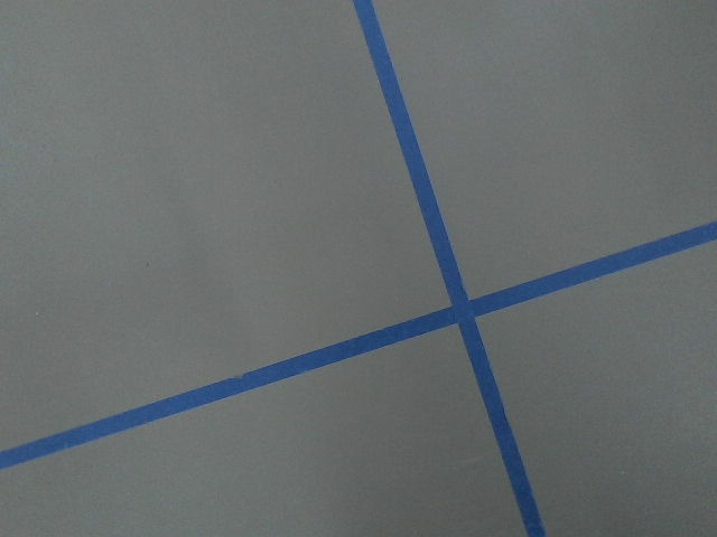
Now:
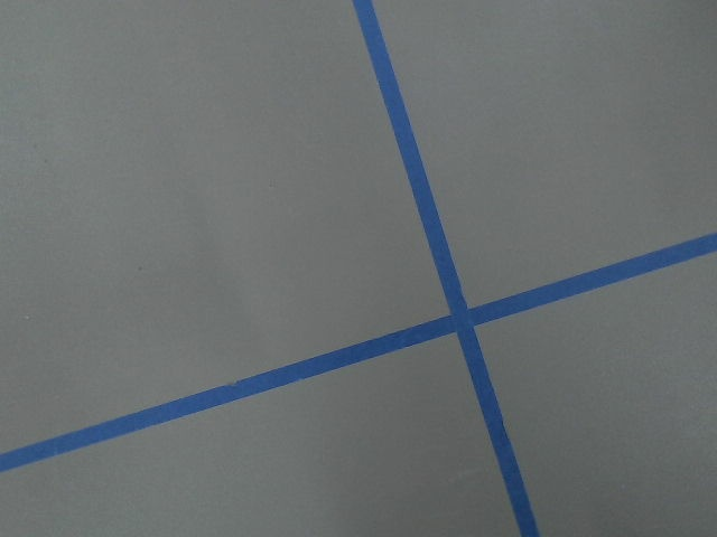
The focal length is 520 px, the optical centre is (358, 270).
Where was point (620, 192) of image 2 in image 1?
[615, 185]
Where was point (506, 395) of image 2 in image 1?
[507, 384]
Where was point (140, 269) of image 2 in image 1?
[148, 264]
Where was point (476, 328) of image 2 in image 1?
[477, 319]
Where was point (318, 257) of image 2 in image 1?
[322, 252]
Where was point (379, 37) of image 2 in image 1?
[379, 36]
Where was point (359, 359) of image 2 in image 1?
[362, 351]
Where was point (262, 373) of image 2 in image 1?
[268, 365]
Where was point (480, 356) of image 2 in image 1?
[481, 346]
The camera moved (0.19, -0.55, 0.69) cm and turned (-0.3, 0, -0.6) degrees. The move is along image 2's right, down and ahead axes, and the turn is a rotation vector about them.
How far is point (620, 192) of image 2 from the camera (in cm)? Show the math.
In image 1: (615, 185)
Lens distortion: small
With the camera's turn undone = (615, 185) rotated by (0.3, 0, 0.6) degrees = (616, 185)
Disparity in y = 185 - 192 = -7 px, too small to triangulate
Depth ≈ 29.2 cm
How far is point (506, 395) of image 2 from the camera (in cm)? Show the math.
In image 1: (507, 384)
Lens distortion: small
With the camera's turn undone = (507, 384) rotated by (0.3, 0, 0.6) degrees = (506, 383)
Disparity in y = 383 - 395 = -12 px
Pixels from centre = 383 - 270 = 113 px
Depth = (focal length × move down - pixels from centre × move ahead) / disparity = (520 × (-0.55) - 113 × 0.69) / (-12) = (-286 - 77.97) / (-12) = -363.97 / (-12) = 30.3 cm
